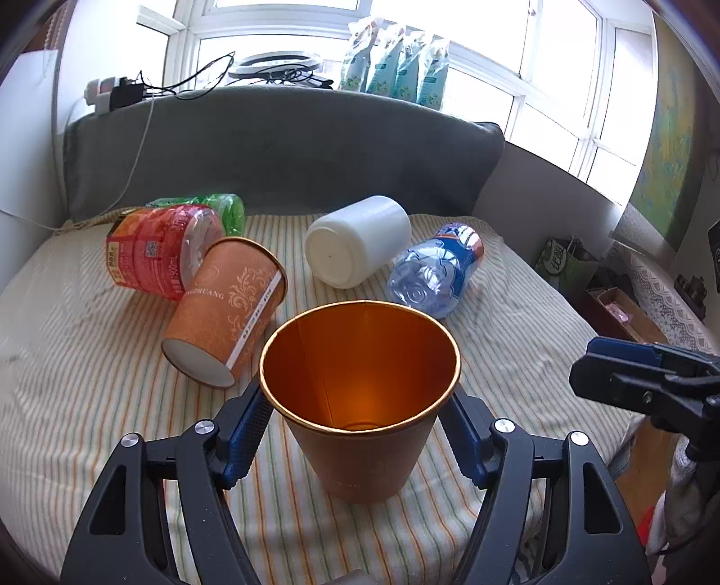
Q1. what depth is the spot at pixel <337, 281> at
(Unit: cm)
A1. 25.2 centimeters

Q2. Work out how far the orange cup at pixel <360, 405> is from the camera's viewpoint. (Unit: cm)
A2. 14.3 centimeters

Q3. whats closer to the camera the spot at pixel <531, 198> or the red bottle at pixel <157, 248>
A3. the red bottle at pixel <157, 248>

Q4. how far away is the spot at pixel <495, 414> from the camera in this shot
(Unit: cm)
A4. 17.3 centimeters

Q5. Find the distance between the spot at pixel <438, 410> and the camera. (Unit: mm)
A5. 80 millimeters

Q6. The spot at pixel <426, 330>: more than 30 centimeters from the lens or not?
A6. no

